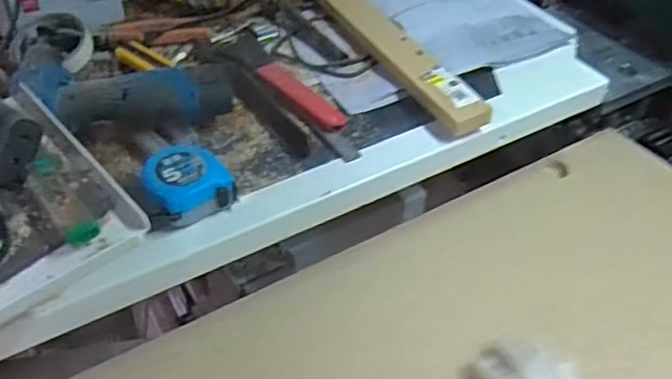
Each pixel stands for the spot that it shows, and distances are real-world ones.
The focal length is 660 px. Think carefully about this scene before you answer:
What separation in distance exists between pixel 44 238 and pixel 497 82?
503 mm

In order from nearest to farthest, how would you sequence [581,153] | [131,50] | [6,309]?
[6,309] < [131,50] < [581,153]

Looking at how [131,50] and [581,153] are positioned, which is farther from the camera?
[581,153]

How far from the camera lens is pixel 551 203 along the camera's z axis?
75.6 centimetres

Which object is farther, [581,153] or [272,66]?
[581,153]

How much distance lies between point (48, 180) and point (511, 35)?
55.7cm

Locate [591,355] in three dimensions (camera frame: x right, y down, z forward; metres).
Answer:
(0.228, 0.149, 0.593)

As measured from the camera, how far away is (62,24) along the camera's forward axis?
2.443ft

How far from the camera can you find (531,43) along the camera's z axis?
77.7cm

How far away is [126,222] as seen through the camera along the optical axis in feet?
1.390

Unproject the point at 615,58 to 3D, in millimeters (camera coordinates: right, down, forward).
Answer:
(351, -164, 849)

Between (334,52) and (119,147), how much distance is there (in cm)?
26.0

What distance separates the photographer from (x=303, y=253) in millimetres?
1009

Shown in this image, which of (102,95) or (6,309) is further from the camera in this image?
(102,95)

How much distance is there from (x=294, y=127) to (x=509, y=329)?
0.931 ft

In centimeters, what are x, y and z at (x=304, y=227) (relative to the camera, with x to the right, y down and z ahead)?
(-2.9, 3.5, 59.2)

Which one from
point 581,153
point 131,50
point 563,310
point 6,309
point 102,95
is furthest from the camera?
point 581,153

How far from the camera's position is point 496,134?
2.216 ft

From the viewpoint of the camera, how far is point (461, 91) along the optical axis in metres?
0.657

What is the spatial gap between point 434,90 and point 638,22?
450mm

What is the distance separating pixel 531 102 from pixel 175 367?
0.446 metres

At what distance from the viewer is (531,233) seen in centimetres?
72.3

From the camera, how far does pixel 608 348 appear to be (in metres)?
0.598
